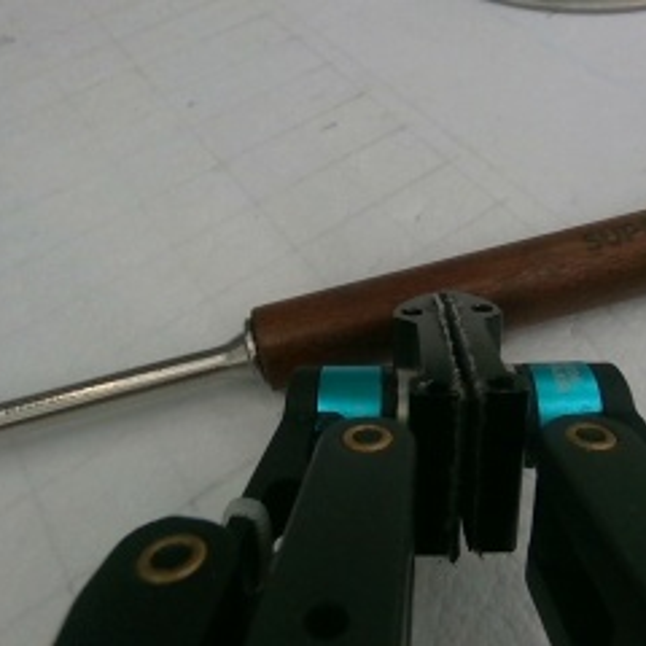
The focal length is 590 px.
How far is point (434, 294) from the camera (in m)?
0.097
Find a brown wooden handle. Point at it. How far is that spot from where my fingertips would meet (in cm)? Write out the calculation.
Where the fingertips would meet: at (428, 356), depth ≈ 11.2 cm
Brown wooden handle: at (598, 262), depth ≈ 11.7 cm
Forward = object depth - fingertip depth = 11.7 - 11.2 = 0.5 cm
Right of the fingertips ≈ 3.5 cm
Down from the fingertips ≈ -1.8 cm
Straight-line distance = √(forward² + right² + down²) = √(0.5² + 3.5² + (-1.8)²) = 4.0 cm
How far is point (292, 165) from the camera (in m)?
0.155
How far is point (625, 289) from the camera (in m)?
0.120
